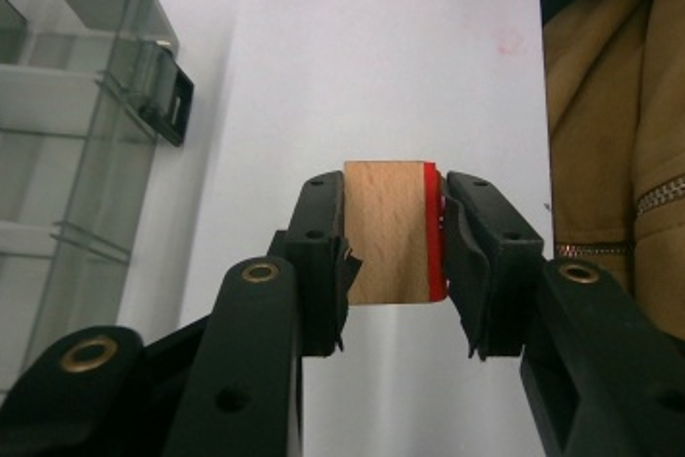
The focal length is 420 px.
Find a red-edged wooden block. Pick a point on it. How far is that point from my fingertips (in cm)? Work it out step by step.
Where the fingertips would meet: pixel (404, 248), depth ≈ 11.2 cm
Red-edged wooden block: pixel (391, 229), depth ≈ 9.3 cm
Ahead = object depth - fingertip depth = 9.3 - 11.2 = -1.9 cm
Right of the fingertips ≈ -0.5 cm
Down from the fingertips ≈ -0.5 cm
Total distance = √(ahead² + right² + down²) = √((-1.9)² + (-0.5)² + (-0.5)²) = 2.0 cm
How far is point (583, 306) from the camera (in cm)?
6.3
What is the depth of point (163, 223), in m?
0.156
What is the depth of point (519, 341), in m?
0.080
